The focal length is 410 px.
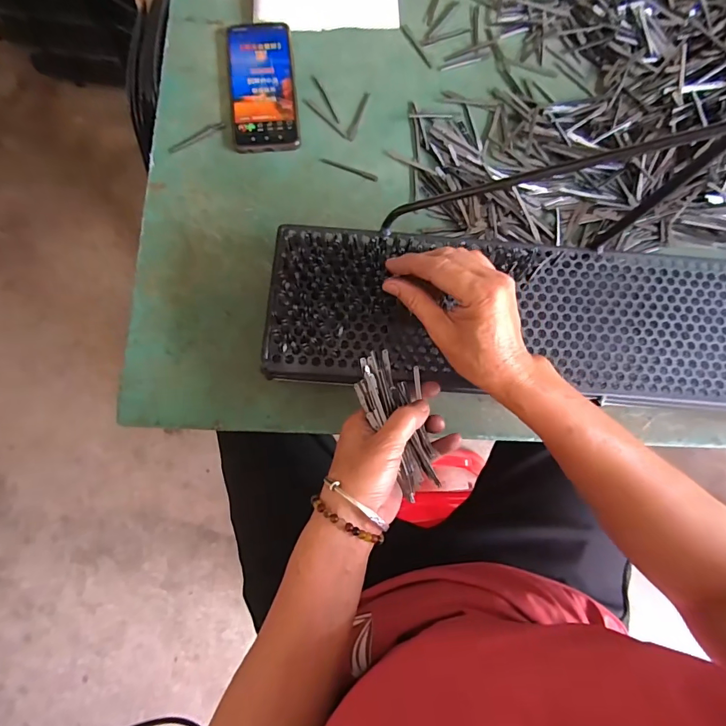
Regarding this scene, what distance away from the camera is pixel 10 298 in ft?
3.448

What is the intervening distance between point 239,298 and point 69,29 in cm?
109.2

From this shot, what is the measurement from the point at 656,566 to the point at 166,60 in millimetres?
701

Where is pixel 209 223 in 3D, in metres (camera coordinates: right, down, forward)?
(-0.171, -0.155, 0.464)

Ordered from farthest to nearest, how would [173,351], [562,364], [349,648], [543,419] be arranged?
[173,351]
[562,364]
[349,648]
[543,419]

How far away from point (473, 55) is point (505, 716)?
64.7 centimetres

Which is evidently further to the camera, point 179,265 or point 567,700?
point 179,265

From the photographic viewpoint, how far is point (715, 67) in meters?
0.492

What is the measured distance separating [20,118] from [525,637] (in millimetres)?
1581

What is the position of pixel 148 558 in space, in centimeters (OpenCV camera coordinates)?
(-52.6, 48.1, 101.2)

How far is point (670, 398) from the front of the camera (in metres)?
0.370

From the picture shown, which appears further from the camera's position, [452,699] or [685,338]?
[685,338]

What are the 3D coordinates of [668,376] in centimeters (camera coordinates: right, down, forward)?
(28.0, 1.3, 37.6)

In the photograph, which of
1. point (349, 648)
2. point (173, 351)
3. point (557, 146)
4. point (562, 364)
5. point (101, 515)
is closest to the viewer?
point (349, 648)

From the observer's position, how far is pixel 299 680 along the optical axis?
0.273 meters

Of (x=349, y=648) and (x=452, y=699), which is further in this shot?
(x=349, y=648)

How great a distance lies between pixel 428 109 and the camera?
1.636ft

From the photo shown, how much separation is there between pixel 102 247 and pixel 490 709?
1.172 metres

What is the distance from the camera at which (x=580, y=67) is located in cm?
51.6

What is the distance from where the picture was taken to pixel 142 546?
1.018 m

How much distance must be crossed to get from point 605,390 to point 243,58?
1.770 ft

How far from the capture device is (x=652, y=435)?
1.426 feet

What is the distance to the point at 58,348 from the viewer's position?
41.22 inches
